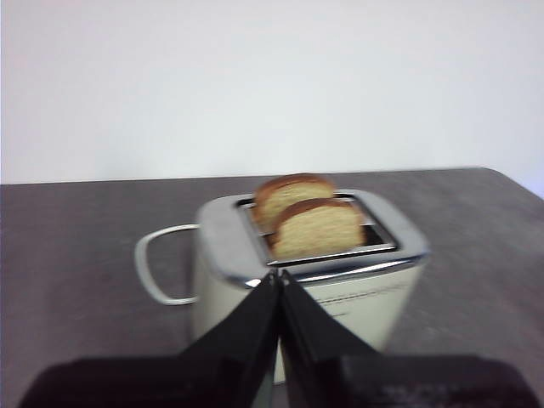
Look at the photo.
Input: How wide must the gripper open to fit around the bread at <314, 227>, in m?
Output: roughly 0.059 meters
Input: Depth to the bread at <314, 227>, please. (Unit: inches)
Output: About 15.2 inches from the camera.
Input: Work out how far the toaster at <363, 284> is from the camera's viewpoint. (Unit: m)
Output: Approximately 0.390 meters.
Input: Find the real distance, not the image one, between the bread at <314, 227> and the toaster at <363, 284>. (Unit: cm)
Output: It's about 7.6 centimeters.
